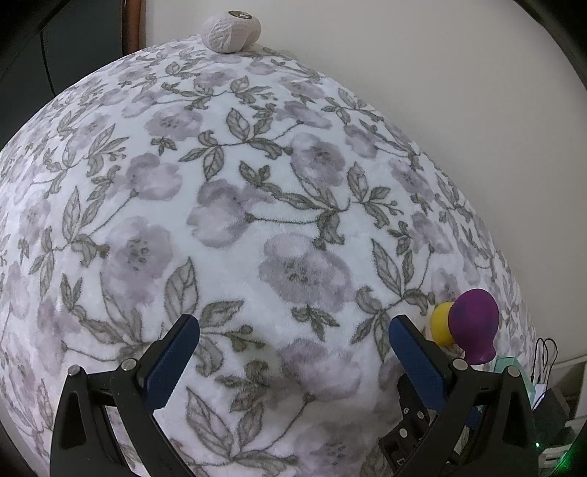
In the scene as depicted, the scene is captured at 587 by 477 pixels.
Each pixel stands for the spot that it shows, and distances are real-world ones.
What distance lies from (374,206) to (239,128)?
0.537ft

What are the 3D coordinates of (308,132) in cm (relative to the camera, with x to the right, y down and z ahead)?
(1.8, -13.9, 23.4)

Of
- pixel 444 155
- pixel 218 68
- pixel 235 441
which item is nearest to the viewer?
pixel 235 441

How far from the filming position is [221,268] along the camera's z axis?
6.17 inches

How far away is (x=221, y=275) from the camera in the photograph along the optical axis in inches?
6.10

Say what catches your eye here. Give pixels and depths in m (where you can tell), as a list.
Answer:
- pale yarn ball (230, 31)
- purple toy (475, 330): 0.133 m

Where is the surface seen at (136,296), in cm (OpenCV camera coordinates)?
(-11.2, 3.2, 13.2)

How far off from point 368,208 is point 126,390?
227mm

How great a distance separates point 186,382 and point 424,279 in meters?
0.230

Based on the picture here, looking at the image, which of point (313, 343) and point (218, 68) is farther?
point (218, 68)

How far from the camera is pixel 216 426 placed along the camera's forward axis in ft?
0.375

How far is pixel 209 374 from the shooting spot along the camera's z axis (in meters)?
0.128

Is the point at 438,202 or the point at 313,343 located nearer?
the point at 313,343

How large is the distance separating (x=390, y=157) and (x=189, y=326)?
0.290m

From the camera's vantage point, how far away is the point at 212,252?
15.9 cm

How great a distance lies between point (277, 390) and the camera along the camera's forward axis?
0.443 ft

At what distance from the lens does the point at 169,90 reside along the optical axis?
0.214 meters

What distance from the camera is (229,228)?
0.169 m
